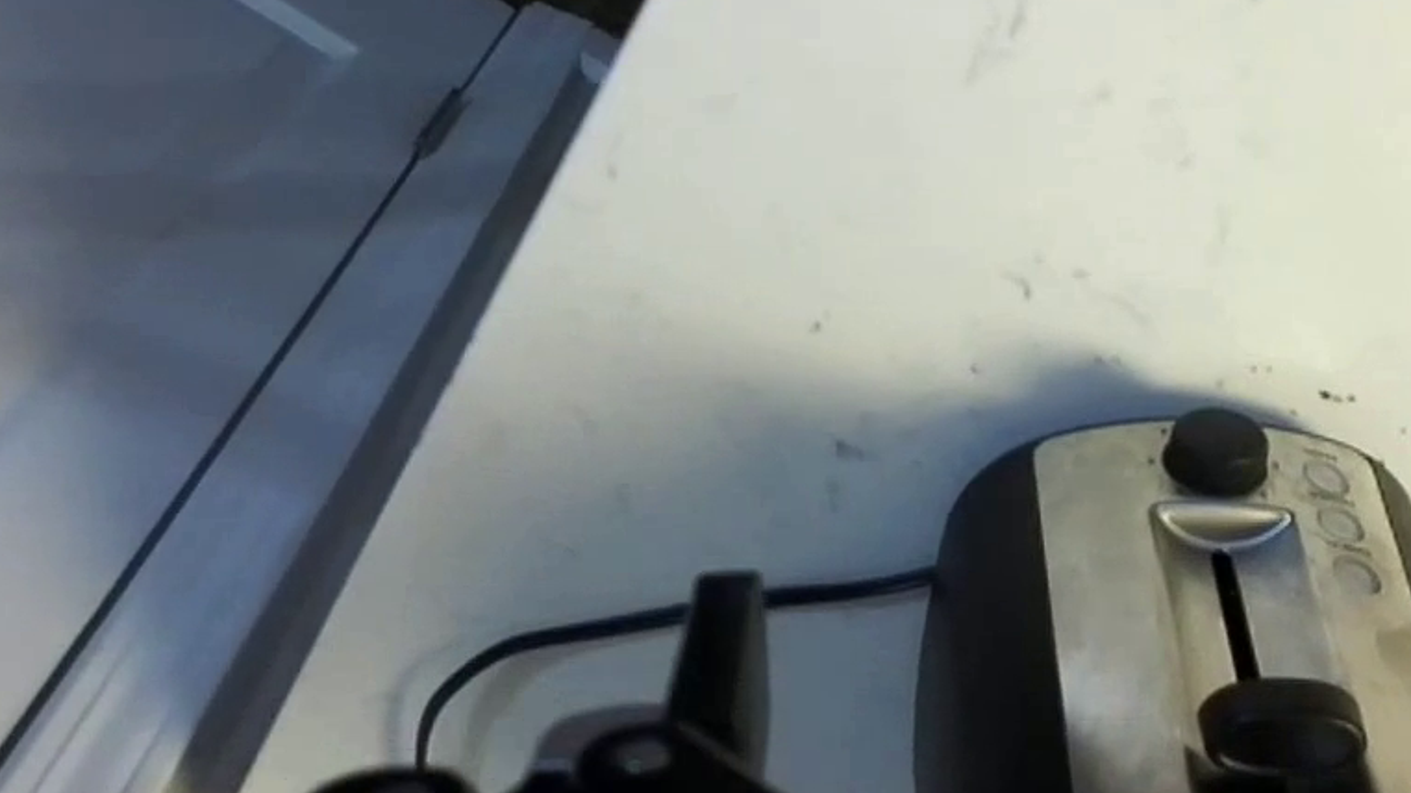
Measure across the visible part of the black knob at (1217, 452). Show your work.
Actual size ≈ 2.8 cm
Edges: (1166, 442), (1268, 462)
Size in the image = √((1268 − 1166)² + (462 − 442)²) = 104 px
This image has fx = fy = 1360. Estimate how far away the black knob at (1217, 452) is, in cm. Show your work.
Distance = focal length × actual size ÷ size in the image = 1360 × 2.8 ÷ 104 = 36.6 cm
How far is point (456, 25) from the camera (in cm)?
120.6
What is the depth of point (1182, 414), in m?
0.43
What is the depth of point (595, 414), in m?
0.44
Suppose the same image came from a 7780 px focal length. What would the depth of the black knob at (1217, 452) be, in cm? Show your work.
Distance = focal length × actual size ÷ size in the image = 7780 × 2.8 ÷ 104 = 209.5 cm
